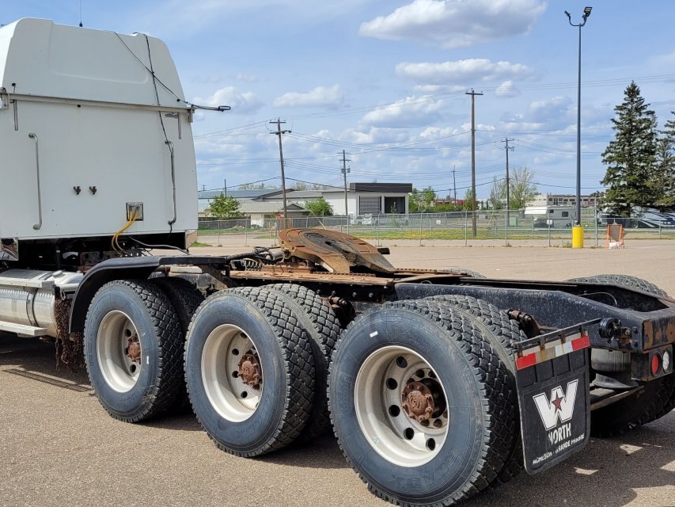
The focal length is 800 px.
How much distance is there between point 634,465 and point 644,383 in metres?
0.51

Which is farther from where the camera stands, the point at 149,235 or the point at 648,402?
the point at 149,235

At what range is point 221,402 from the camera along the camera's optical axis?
545 centimetres

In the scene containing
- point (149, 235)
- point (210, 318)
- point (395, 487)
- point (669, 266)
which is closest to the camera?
point (395, 487)

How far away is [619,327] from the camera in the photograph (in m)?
4.36

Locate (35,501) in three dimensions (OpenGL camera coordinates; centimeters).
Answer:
(-169, -138, -438)

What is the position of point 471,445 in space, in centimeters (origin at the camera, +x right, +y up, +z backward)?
(65, -94, -400)

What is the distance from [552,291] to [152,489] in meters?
2.60

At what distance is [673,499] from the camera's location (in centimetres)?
451

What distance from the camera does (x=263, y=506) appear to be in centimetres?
434

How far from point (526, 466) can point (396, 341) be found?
0.92 m

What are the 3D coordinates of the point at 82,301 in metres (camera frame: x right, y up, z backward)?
(-2.18, -0.41, -6.72)

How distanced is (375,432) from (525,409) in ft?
3.20

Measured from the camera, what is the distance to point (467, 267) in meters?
23.1

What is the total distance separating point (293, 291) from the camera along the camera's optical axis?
5321mm

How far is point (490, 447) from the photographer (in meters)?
3.94

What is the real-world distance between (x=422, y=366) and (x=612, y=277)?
195 cm

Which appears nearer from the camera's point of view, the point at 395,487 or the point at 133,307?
the point at 395,487

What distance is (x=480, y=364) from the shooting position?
4.00 meters

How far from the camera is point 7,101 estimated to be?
748cm

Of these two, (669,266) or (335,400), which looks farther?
(669,266)

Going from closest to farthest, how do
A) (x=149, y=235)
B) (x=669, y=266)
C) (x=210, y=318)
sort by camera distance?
(x=210, y=318)
(x=149, y=235)
(x=669, y=266)

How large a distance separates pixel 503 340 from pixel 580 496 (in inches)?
45.1
